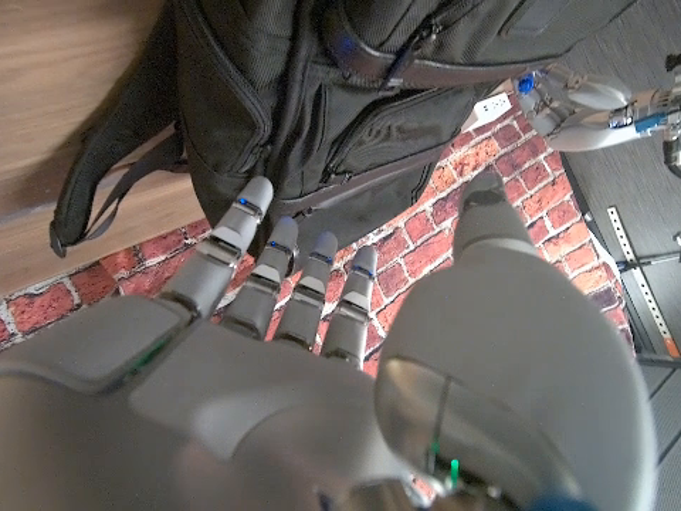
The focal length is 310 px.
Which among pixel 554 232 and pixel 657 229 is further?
pixel 657 229

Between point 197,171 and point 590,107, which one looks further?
point 590,107

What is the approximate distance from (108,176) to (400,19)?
35.3cm

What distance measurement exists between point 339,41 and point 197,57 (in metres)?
0.089

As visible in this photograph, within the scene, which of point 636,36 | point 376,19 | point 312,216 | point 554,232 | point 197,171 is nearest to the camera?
point 376,19

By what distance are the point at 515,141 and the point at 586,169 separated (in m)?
1.347

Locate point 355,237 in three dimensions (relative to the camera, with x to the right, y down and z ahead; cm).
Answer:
(2.0, -2.2, 43.7)

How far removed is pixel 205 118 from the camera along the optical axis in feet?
0.744

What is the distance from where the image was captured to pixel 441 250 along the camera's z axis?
875 millimetres

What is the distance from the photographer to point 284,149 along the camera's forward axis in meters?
0.247

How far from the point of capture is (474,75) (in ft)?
0.799

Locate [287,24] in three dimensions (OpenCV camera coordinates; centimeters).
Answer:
(-2.9, -11.4, 17.2)

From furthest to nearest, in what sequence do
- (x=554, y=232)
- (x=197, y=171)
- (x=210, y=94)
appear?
(x=554, y=232), (x=197, y=171), (x=210, y=94)

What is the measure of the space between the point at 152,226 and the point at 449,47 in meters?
0.565

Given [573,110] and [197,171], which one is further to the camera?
[573,110]

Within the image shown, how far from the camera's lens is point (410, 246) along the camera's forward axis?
84.0 centimetres

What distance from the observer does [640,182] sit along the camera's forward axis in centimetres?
177.7

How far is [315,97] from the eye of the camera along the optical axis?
22.1 centimetres

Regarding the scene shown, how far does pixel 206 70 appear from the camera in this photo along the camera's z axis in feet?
0.645

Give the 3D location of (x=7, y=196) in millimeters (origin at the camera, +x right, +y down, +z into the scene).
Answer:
(-355, -58, 328)

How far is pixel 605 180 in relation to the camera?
6.274 feet

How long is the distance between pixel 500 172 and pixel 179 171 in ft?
2.956

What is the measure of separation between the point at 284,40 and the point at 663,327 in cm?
266.4
